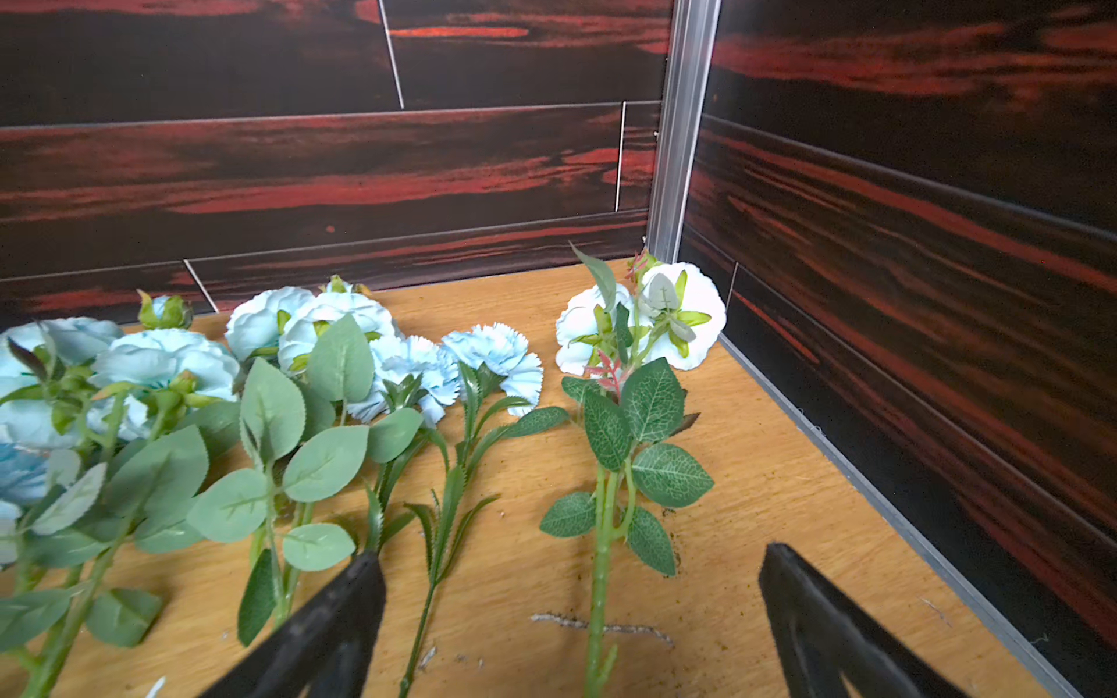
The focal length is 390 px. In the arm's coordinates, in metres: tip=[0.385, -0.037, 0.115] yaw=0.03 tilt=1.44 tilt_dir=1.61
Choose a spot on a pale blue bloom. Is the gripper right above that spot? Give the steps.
Pale blue bloom: pixel (490, 345)
Where the gripper would land: below the picture
Offset right in the picture ≈ -0.051 m
Offset up in the picture ≈ 0.157 m
Picture right, in the arm's axes = (cos(yaw), sin(yaw)) = (cos(0.03), sin(0.03)) = (1.000, 0.030)
Picture up, in the arm's axes = (-sin(yaw), cos(yaw)) = (-0.030, 1.000)
Move = offset right × picture right + offset up × picture up = -0.051 × (1.000, 0.030) + 0.157 × (-0.030, 1.000) = (-0.056, 0.155) m
Goal = tip + move = (0.385, -0.037) + (-0.056, 0.155) = (0.329, 0.118) m
Length of the move = √((-0.056)² + 0.155²) = 0.165 m
Lined up (within 0.02 m)? 0.165 ≥ 0.02, so no
